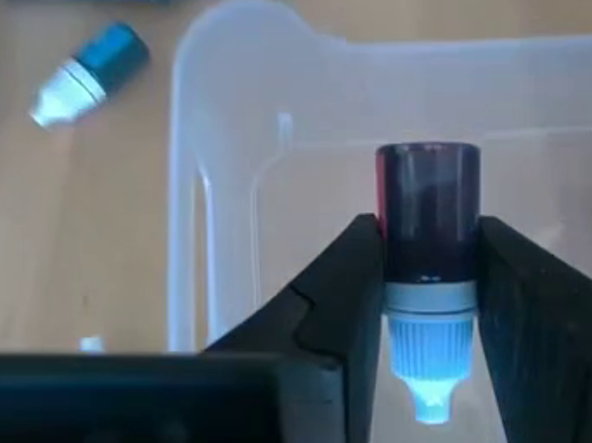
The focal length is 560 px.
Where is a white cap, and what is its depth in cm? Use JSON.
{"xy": [71, 92], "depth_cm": 20.6}
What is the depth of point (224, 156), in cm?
21.7
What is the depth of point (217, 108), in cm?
22.5
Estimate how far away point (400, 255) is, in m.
0.10
